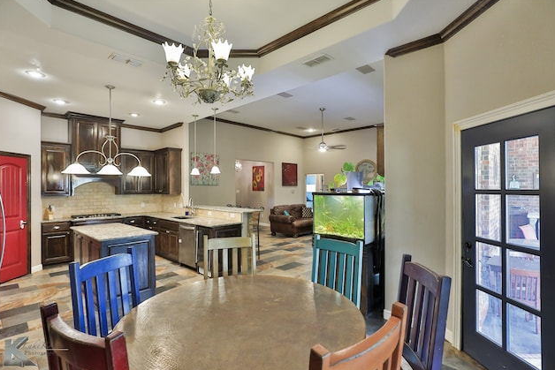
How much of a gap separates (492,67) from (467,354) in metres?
2.34

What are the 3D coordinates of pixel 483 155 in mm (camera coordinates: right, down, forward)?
(1674, -236, 2260)

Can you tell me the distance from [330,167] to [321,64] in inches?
259

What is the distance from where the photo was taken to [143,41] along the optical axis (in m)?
2.98

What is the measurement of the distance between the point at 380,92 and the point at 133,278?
17.6ft

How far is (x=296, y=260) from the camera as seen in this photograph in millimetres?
5476

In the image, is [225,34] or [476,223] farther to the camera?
[225,34]

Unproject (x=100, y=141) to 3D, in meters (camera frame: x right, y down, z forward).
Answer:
(-3.60, -0.88, 5.66)

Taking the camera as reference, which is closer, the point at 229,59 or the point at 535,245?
the point at 535,245

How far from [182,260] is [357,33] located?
4.38m

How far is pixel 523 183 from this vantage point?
76.0 inches

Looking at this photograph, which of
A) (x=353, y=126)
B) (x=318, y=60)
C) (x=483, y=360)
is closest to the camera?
(x=483, y=360)

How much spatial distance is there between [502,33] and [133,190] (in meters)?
6.42

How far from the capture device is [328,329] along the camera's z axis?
1.28m

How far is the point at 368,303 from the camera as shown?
3.06 m

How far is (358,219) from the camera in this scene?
120 inches

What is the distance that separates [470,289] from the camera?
2.35 m

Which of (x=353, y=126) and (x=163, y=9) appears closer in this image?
(x=163, y=9)

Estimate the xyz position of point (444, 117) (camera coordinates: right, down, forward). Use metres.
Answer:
(1.57, -0.64, 2.62)

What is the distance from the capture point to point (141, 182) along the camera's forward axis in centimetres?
623

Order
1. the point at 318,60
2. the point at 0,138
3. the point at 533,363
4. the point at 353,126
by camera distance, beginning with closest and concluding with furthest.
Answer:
1. the point at 533,363
2. the point at 318,60
3. the point at 0,138
4. the point at 353,126

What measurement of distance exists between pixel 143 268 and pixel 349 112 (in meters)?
5.78

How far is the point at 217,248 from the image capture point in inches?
88.1
